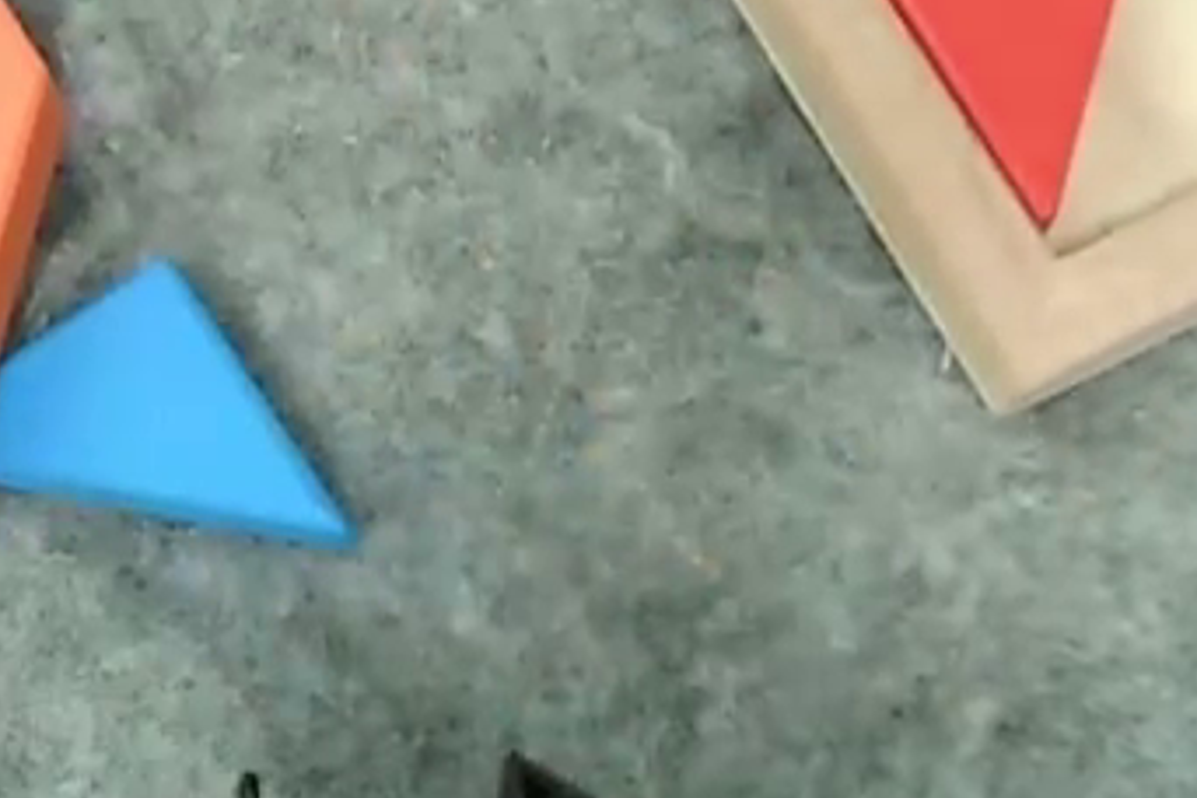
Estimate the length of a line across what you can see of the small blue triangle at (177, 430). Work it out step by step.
Actual span ≈ 2.1 cm
Edges: (161, 514), (202, 301)
Span in pixels = √((202 - 161)² + (514 - 301)²) = 217 px
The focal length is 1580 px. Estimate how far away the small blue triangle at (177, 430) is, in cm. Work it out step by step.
Depth = focal length · actual span / span in pixels = 1580 · 2.1 / 217 = 15.3 cm
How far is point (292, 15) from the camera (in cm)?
17.1
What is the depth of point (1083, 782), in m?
0.148
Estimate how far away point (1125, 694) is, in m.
0.149
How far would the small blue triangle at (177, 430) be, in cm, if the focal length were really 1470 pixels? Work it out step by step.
Depth = focal length · actual span / span in pixels = 1470 · 2.1 / 217 = 14.2 cm
